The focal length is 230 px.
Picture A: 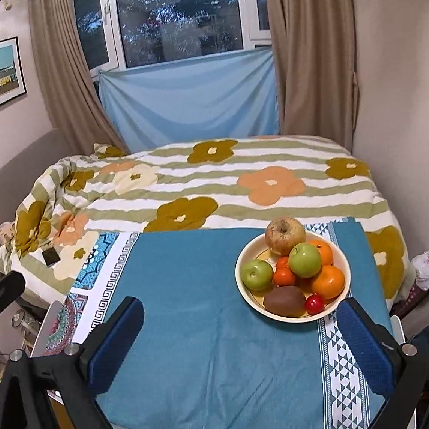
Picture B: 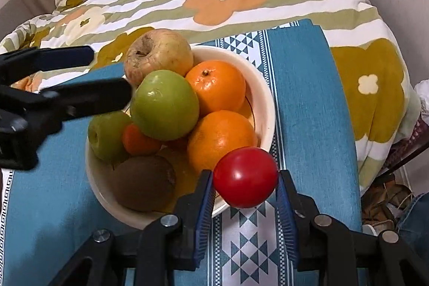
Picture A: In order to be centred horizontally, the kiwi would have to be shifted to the left.
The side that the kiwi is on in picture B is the left.
